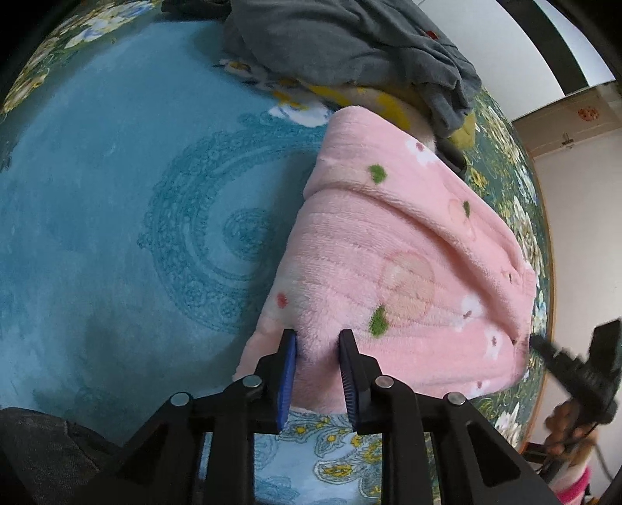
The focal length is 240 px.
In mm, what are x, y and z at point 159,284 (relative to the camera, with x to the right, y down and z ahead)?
(-103, 10, 137)

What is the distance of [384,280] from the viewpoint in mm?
136

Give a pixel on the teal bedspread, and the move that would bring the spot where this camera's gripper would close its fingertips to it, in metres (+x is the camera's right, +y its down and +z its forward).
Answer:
(117, 175), offset (-0.148, -0.107, -0.006)

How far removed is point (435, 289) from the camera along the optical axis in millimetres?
154

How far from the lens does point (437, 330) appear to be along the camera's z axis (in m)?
0.155

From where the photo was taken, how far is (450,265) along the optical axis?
0.163 metres

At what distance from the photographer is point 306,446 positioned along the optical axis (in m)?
0.163

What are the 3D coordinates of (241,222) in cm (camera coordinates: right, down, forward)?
(-5.3, -3.5, 16.9)

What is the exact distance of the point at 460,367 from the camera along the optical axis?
160 mm

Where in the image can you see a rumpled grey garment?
[350, 43]

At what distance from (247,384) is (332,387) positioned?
0.209 feet

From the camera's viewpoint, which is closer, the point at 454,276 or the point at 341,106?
the point at 454,276

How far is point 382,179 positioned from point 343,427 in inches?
7.98

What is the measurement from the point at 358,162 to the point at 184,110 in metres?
0.157

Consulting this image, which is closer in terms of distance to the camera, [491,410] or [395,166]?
[395,166]

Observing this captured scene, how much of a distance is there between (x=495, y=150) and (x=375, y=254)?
2.344ft

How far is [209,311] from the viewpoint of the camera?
0.487 feet

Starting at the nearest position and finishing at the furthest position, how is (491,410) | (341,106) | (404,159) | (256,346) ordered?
(256,346), (404,159), (341,106), (491,410)

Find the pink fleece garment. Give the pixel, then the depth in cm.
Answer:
[393,272], 13.9 cm

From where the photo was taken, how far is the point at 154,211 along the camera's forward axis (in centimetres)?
13.8
